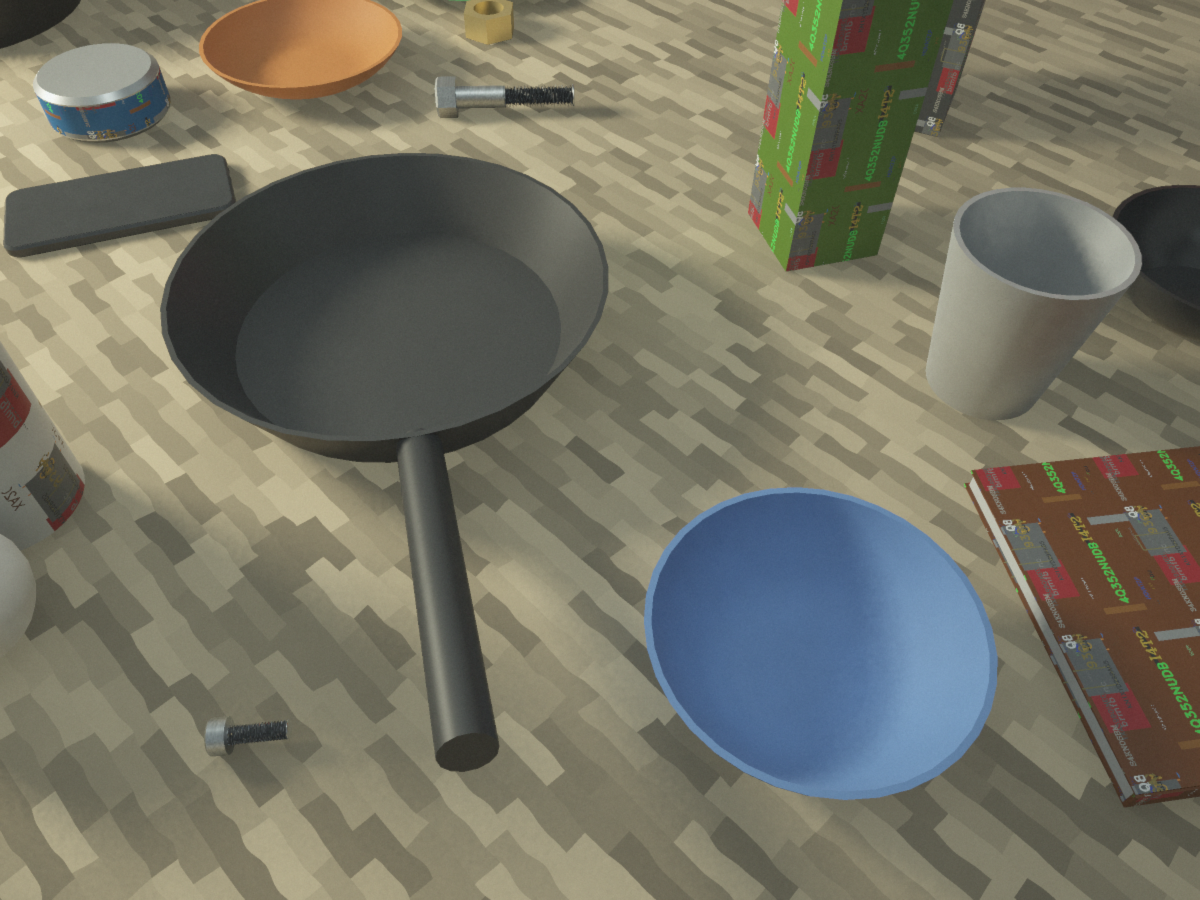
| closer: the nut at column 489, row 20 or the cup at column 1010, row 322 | The cup |
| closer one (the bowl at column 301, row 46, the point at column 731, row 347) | The point at column 731, row 347 |
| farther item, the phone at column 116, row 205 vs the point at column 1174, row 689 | The phone at column 116, row 205 |
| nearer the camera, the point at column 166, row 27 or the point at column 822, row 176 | The point at column 822, row 176 |
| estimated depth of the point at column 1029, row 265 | 51 centimeters |
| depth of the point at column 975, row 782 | 38 centimeters |
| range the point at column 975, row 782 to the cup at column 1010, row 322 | 21 centimeters |
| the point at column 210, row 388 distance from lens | 47 centimeters |
